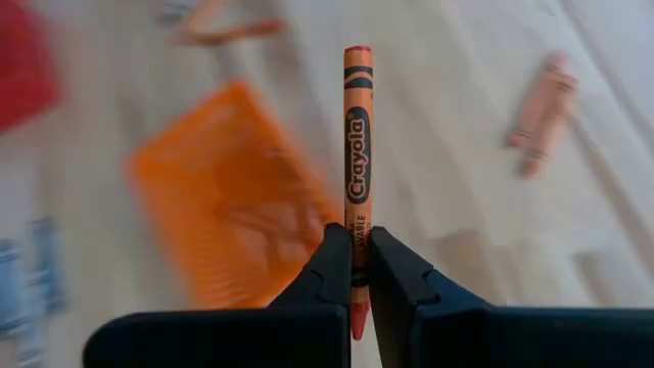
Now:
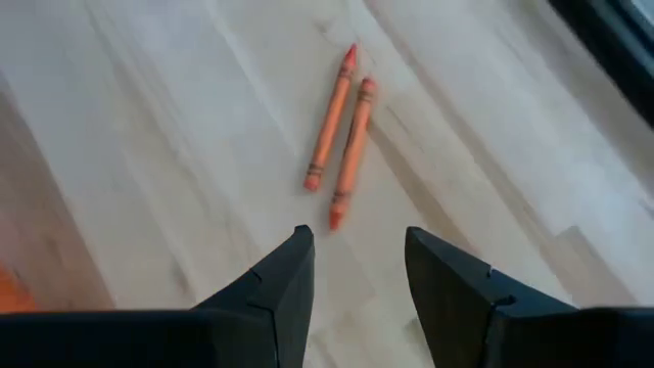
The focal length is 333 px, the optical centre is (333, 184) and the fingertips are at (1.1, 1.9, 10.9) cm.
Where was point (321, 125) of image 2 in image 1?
[525, 100]
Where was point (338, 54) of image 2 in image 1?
[543, 52]
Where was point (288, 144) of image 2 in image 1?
[495, 106]
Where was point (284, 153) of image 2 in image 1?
[490, 114]
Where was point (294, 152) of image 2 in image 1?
[503, 118]
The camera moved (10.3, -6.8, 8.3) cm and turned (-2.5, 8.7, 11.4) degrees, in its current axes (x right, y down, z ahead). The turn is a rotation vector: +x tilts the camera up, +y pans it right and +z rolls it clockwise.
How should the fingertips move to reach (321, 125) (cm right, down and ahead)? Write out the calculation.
Match in image 1: (525, 100)
Lens distortion: small
Corrected for the turn = (525, 100) rotated by (2.5, -8.7, -11.4) degrees = (445, 61)
Disparity in x = 445 - 321 = 124 px
Pixels from centre = 445 - 333 = 112 px
Depth = (focal length * move right - pixels from centre * move ahead) / disparity = (333 * 10.3 - 112 * 8.3) / 124 = (3429.9 - 929.6) / 124 = 2500.3 / 124 = 20.2 cm
Right of the camera = (x - centre x) * depth / focal length = (321 - 333) * 20.2 / 333 = -0.7 cm
Down from the camera = (y - centre y) * depth / focal length = (125 - 184) * 20.2 / 333 = -3.6 cm
From the fingertips = (right, down, depth) - fingertips = (-0.7, -3.6, 20.2) - (1.1, 1.9, 10.9) = (-1.8, -5.5, 9.3) cm
Between the fingers? no
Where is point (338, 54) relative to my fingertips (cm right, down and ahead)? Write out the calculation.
Match in image 1: (543, 52)
Lens distortion: small
Corrected for the turn = (543, 52) rotated by (2.5, -8.7, -11.4) degrees = (453, 13)
Disparity in x = 453 - 338 = 115 px
Pixels from centre = 453 - 333 = 120 px
Depth = (focal length * move right - pixels from centre * move ahead) / disparity = (333 * 10.3 - 120 * 8.3) / 115 = (3429.9 - 996) / 115 = 2433.9 / 115 = 21.2 cm
Right of the camera = (x - centre x) * depth / focal length = (338 - 333) * 21.2 / 333 = 0.3 cm
Down from the camera = (y - centre y) * depth / focal length = (54 - 184) * 21.2 / 333 = -8.3 cm
From the fingertips = (right, down, depth) - fingertips = (0.3, -8.3, 21.2) - (1.1, 1.9, 10.9) = (-0.8, -10.2, 10.3) cm
Between the fingers? no
